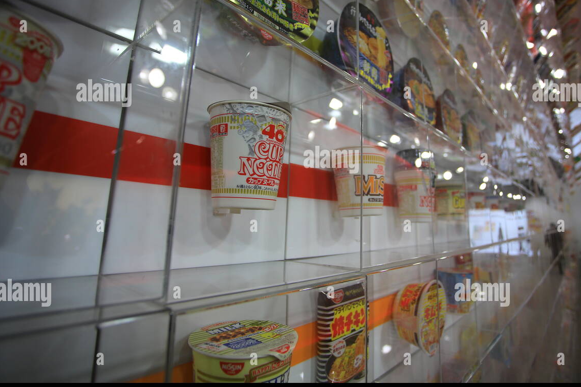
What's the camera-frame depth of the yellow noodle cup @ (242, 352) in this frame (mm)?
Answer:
370 millimetres or so.
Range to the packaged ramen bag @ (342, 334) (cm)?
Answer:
The camera is 57.4 centimetres from the packaged ramen bag @ (342, 334).
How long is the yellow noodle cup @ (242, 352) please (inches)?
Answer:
Approximately 4.4 inches.
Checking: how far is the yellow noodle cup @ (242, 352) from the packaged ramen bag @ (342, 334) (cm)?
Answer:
It comes to 24.5 centimetres.
